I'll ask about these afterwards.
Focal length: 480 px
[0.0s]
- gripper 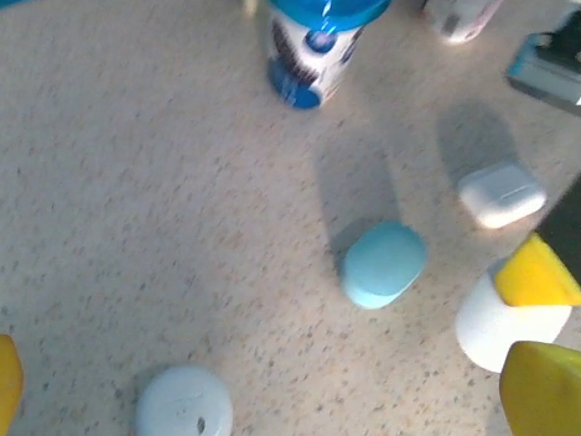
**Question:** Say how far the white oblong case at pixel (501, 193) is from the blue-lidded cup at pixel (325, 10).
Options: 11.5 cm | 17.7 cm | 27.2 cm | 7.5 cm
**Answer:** 17.7 cm

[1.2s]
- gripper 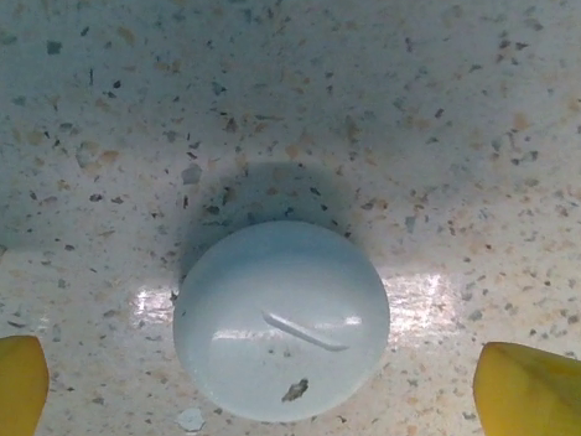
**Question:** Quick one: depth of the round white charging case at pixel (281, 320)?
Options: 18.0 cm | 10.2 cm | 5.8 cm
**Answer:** 10.2 cm

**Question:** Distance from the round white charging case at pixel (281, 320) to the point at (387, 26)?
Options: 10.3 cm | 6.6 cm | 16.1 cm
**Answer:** 6.6 cm

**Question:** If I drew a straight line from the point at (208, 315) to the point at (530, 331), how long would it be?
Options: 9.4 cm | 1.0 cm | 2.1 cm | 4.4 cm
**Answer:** 9.4 cm

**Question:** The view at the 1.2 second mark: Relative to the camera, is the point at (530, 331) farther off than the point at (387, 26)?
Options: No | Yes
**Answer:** Yes

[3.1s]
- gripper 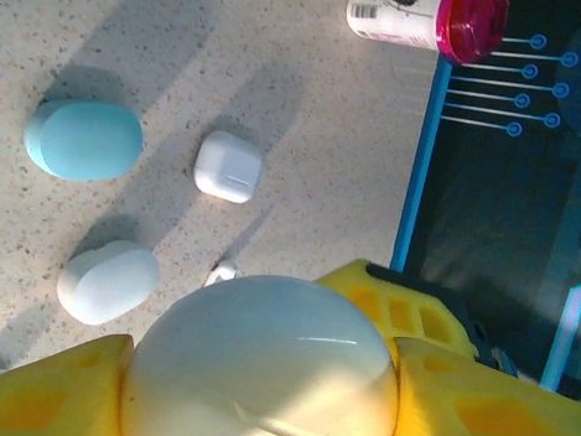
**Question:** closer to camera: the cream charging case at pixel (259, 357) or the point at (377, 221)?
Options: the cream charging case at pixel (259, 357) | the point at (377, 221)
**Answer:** the cream charging case at pixel (259, 357)

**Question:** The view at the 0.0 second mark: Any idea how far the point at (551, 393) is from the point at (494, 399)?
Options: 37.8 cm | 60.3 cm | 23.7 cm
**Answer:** 23.7 cm

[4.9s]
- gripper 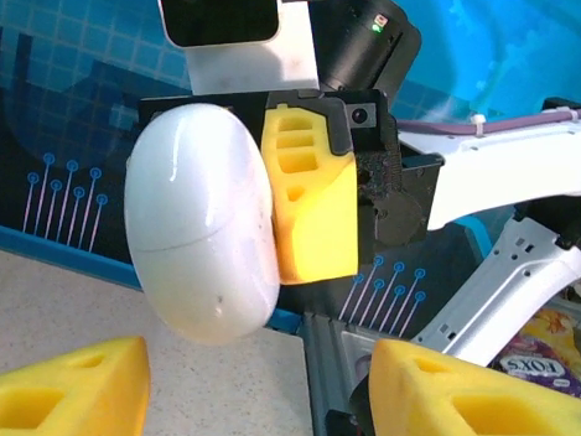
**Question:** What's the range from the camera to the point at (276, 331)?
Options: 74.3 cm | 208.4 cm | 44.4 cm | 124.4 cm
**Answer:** 74.3 cm

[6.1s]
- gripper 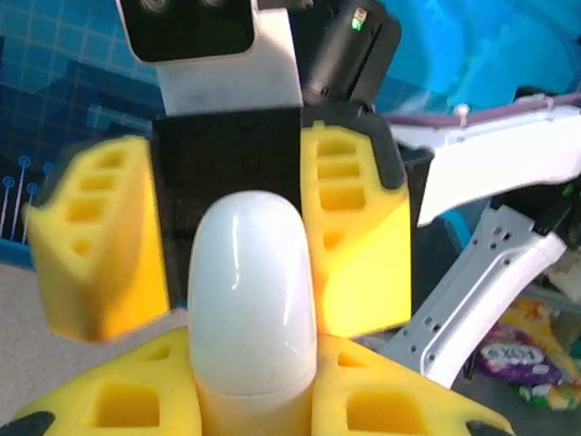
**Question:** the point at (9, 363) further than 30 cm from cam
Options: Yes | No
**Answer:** Yes

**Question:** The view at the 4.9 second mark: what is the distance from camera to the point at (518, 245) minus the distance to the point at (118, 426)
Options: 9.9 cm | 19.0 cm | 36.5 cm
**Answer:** 36.5 cm

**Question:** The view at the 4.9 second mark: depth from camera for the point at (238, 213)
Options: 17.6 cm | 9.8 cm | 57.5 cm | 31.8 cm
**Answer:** 9.8 cm

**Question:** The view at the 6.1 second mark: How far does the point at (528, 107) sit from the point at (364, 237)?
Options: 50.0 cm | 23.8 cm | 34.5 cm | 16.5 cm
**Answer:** 34.5 cm

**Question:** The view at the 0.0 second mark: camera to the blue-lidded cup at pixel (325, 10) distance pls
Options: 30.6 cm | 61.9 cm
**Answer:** 30.6 cm

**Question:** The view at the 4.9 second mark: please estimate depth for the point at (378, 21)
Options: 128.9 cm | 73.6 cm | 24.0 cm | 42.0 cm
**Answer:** 24.0 cm

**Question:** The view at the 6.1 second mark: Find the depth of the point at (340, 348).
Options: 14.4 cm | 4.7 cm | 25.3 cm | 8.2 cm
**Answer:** 8.2 cm

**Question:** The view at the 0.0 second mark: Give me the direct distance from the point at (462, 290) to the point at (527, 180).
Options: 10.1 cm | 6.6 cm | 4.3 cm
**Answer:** 10.1 cm

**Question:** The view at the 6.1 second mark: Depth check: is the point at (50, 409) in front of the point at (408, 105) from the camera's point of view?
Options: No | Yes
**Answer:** Yes

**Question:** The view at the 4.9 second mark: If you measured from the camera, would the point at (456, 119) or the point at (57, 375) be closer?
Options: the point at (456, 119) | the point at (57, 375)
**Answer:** the point at (57, 375)

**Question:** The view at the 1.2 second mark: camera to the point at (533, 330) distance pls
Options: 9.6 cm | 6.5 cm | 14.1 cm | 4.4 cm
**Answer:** 14.1 cm

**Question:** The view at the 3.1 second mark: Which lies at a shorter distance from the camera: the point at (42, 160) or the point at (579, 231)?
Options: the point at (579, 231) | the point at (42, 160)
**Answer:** the point at (42, 160)

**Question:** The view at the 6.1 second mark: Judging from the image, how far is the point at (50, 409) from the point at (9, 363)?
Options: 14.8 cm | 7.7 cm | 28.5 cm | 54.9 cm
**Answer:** 54.9 cm

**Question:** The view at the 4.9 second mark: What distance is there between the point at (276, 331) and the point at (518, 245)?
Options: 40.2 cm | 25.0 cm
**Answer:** 40.2 cm

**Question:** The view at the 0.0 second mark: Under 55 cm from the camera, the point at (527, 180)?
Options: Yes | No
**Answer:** Yes

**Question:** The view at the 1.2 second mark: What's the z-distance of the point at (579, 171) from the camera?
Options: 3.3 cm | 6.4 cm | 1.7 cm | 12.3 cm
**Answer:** 12.3 cm

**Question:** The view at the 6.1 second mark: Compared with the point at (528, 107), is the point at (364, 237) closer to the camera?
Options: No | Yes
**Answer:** Yes

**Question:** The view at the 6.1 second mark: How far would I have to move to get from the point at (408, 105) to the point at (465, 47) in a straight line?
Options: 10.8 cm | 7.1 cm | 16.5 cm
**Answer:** 10.8 cm

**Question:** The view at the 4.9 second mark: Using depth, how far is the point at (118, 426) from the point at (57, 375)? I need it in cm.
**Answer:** 1.3 cm

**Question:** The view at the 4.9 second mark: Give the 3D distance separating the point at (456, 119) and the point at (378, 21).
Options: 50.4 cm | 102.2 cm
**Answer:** 50.4 cm

